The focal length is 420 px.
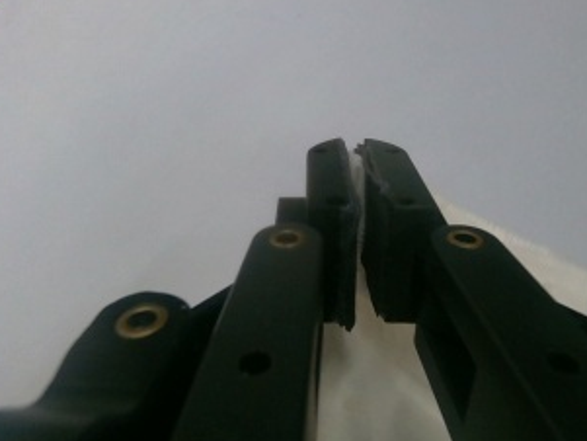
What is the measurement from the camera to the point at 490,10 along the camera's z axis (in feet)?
0.68

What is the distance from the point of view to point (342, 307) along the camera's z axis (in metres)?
0.09

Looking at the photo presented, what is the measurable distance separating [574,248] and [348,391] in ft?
0.33

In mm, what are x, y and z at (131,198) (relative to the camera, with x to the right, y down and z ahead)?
(-61, -8, 164)

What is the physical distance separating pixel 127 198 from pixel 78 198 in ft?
0.06

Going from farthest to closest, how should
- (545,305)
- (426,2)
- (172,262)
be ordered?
(426,2)
(172,262)
(545,305)

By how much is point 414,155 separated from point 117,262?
0.12 meters

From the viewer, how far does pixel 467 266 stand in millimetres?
72

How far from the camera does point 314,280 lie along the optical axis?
0.07 meters

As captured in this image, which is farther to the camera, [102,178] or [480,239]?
[102,178]

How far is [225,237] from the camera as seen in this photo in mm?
156

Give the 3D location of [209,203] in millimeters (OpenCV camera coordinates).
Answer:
(-31, -6, 162)

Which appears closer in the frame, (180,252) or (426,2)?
(180,252)

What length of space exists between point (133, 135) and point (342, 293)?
0.12 metres

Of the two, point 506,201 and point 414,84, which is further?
point 414,84

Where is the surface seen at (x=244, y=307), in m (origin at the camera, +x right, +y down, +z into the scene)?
(-0.007, 0.013, 0.066)

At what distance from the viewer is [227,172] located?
0.17m

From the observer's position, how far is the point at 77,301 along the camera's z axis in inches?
5.76

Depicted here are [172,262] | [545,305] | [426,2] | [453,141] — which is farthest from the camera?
[426,2]

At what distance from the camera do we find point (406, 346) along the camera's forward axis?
0.454ft

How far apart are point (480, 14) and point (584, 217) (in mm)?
116

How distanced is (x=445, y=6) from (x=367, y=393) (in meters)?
0.19

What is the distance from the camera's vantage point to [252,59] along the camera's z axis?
19.6 centimetres
